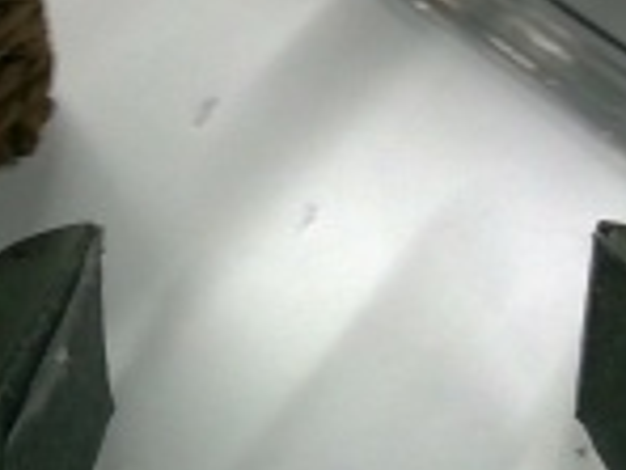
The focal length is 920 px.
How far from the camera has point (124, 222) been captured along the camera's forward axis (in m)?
0.123

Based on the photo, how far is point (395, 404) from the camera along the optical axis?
0.116m

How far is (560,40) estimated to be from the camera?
0.146m

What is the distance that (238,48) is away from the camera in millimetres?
139

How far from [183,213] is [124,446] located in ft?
0.107

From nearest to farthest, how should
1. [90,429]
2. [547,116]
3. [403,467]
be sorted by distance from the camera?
[90,429] < [403,467] < [547,116]

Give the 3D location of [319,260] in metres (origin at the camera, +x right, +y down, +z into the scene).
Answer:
(0.001, 0.003, 0.124)

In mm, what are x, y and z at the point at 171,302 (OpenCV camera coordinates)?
(-19, 9, 119)

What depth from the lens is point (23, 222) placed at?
0.396 feet

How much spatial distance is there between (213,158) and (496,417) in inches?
2.03

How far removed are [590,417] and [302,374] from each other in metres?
0.036

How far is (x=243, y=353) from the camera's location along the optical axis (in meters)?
0.117

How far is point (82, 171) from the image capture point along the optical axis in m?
0.126

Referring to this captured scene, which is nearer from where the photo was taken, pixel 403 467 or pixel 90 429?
pixel 90 429

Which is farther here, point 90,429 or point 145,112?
point 145,112

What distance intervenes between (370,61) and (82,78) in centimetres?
4.3

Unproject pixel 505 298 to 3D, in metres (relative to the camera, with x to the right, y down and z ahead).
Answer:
(0.026, 0.009, 0.125)

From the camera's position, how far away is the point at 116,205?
124 millimetres

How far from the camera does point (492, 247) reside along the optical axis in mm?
129

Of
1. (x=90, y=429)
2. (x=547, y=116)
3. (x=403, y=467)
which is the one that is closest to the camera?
(x=90, y=429)

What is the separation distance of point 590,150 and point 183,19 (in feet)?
0.210
